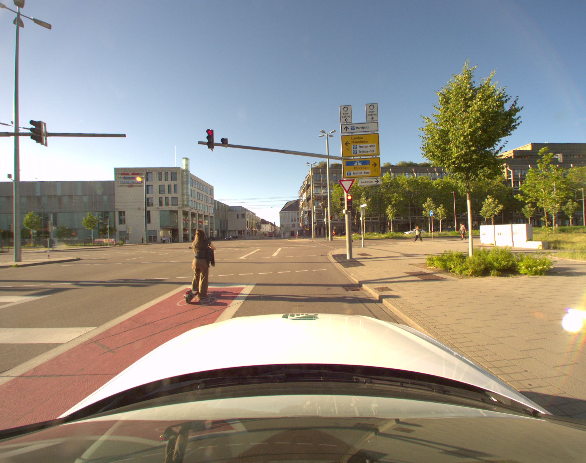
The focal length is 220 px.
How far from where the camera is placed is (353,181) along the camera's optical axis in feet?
36.7

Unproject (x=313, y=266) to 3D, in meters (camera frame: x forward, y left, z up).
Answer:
(9.28, -0.67, -1.53)

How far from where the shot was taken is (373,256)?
12.1m

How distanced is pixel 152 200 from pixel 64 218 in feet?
77.1

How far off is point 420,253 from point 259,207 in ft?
94.1

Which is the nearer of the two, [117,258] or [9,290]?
[9,290]

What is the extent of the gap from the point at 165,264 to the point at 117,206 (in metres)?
66.0

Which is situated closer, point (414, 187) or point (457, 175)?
point (457, 175)

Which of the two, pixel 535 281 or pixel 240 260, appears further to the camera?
pixel 240 260

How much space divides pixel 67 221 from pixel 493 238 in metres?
87.8

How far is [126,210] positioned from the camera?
60366 mm

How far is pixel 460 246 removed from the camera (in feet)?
50.3

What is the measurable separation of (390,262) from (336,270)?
260 centimetres

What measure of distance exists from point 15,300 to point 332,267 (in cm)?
882

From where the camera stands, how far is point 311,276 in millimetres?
7343

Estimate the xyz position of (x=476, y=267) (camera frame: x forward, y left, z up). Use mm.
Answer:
(6140, -5020, -1020)

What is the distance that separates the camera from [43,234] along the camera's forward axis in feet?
182

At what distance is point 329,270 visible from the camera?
828cm

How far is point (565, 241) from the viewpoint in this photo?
13636 mm

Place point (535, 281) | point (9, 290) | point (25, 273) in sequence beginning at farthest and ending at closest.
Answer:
point (25, 273), point (9, 290), point (535, 281)

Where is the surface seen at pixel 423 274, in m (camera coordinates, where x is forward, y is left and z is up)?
(6.64, -3.83, -1.33)

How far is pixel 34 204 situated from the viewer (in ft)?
193

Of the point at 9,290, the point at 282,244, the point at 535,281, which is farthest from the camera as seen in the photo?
the point at 282,244
